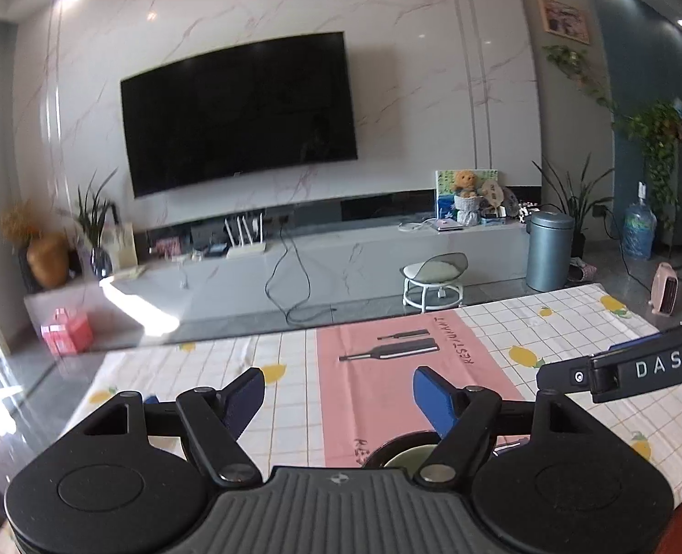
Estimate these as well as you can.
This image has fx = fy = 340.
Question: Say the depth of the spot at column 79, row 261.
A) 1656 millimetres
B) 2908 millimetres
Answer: A

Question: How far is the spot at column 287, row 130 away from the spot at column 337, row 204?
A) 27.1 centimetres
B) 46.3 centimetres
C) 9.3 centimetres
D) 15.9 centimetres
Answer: B

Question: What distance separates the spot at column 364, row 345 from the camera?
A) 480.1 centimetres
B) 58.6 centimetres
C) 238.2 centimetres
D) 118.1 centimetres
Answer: B

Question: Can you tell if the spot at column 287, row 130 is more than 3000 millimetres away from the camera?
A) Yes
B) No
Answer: B

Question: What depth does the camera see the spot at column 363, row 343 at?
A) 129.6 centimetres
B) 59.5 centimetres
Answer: B

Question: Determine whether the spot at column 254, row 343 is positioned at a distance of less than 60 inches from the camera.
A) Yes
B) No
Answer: A

